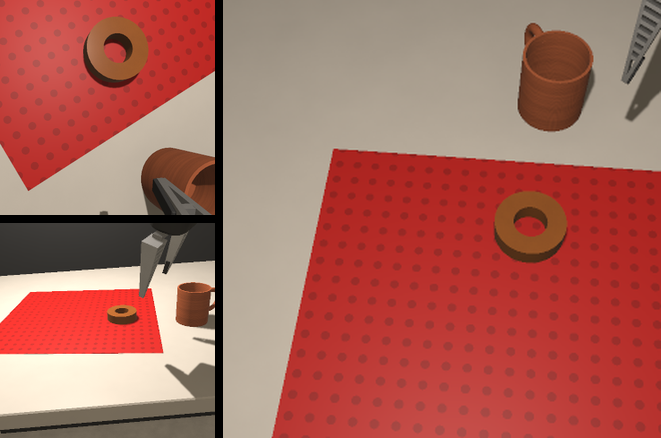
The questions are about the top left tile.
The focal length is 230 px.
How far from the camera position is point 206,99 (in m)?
0.299

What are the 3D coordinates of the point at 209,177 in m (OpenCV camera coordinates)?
(0.105, 0.073, 0.266)

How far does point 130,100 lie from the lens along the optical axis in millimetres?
270

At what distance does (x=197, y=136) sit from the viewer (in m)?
0.294

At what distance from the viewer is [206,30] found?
303 millimetres

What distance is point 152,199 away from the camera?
0.251 metres

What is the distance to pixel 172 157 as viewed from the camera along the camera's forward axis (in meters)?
0.243

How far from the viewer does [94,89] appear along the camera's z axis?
0.258 m

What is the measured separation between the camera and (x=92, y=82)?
257 mm

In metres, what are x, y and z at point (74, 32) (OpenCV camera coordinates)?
(-0.036, -0.083, 0.254)

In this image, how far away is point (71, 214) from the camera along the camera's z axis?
245mm

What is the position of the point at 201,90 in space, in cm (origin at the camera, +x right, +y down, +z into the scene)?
(11.0, -2.1, 29.8)
